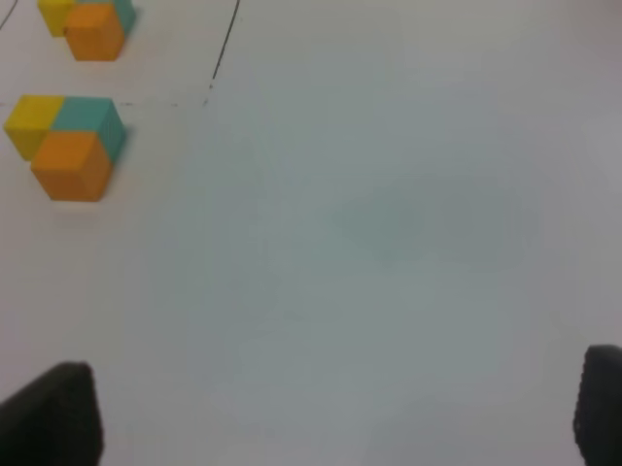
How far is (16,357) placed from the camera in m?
0.387

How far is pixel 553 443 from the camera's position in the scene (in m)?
0.345

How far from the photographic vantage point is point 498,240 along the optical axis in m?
0.434

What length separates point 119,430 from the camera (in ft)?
1.168

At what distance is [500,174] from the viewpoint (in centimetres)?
47.3

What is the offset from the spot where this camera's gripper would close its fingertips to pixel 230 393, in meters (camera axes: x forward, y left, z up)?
(0.248, 0.053, -0.069)

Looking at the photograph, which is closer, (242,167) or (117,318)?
(117,318)

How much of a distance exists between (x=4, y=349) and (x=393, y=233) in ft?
0.907

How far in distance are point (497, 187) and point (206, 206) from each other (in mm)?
227

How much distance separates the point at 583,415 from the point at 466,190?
0.359m

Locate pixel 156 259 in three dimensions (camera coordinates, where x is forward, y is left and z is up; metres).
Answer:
(0.431, 0.114, -0.019)

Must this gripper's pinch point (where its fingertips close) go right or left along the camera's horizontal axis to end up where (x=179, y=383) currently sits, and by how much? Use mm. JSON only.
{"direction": "left", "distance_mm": 86}

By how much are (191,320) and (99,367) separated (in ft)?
0.209

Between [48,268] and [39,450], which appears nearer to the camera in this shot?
[39,450]

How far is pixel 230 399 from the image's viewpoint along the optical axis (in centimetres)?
36.6

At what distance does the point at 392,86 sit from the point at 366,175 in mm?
113

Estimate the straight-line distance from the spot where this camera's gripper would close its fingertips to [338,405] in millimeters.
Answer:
253

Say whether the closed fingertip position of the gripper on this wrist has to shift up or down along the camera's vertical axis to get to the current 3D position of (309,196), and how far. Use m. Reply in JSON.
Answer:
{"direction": "up", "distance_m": 0.059}

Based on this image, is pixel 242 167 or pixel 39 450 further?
pixel 242 167

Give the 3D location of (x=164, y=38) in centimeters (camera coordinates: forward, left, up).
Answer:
(59.7, 14.9, 19.6)

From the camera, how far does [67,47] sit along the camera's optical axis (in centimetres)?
59.2

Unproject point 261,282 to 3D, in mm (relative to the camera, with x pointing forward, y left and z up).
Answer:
(417, 36, -35)

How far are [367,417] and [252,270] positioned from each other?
13.2 cm

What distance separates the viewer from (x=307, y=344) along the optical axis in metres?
0.387

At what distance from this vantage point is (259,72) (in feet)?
1.840

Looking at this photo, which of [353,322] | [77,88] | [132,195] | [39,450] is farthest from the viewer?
[77,88]

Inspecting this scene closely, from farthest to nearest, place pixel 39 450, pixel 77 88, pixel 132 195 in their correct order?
pixel 77 88 > pixel 132 195 > pixel 39 450
